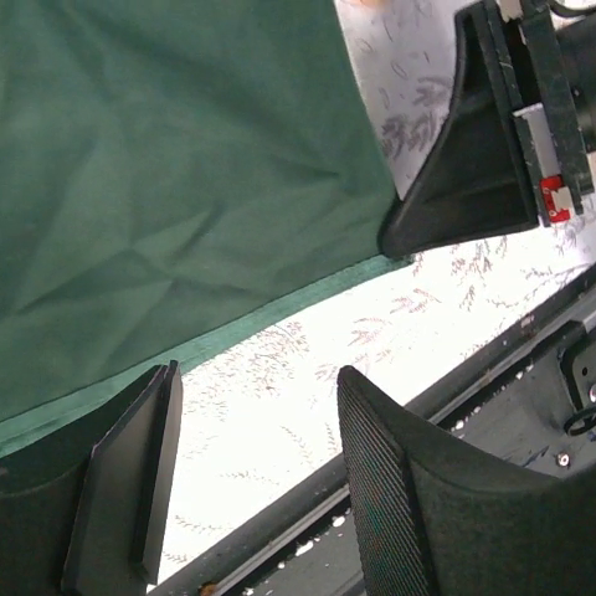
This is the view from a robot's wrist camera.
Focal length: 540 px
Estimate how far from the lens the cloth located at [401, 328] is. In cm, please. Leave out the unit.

31.8

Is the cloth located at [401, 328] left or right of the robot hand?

right

